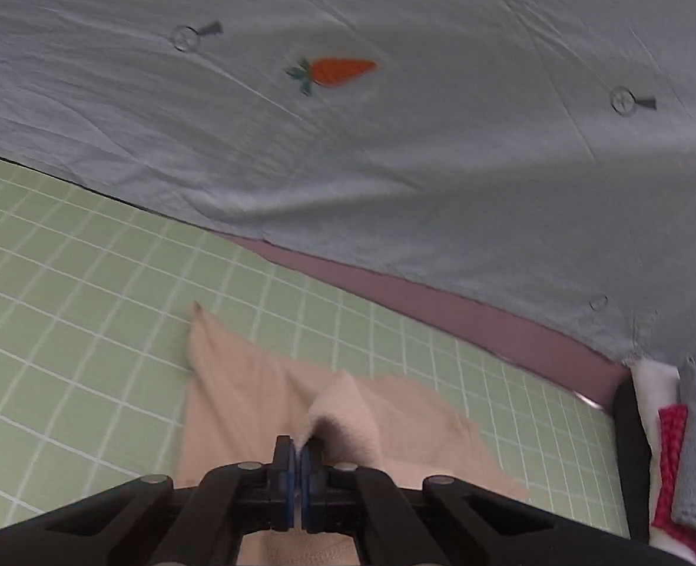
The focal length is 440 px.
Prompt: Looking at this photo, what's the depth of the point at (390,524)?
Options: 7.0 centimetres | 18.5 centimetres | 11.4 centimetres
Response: 7.0 centimetres

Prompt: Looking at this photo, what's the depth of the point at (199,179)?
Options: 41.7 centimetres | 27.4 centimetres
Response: 41.7 centimetres

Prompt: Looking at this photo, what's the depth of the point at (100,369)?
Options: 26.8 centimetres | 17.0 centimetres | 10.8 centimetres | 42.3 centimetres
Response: 26.8 centimetres

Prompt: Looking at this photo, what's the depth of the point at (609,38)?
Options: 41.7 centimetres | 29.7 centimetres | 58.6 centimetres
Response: 29.7 centimetres

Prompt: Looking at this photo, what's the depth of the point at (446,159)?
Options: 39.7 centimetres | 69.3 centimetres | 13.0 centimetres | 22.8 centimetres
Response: 39.7 centimetres

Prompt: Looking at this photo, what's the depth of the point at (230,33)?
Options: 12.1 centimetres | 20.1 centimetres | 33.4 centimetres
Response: 33.4 centimetres

